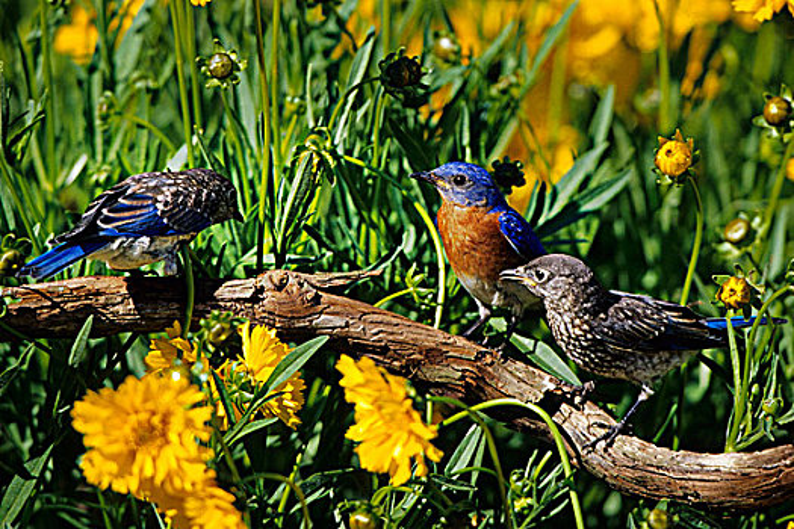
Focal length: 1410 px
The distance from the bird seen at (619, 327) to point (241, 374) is 8 in.
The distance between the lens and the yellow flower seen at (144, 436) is 26 in.
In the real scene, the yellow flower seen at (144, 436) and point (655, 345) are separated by 10 in, point to point.
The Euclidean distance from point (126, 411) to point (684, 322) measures 11 in.
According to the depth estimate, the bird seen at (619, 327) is 28 in from the camera.
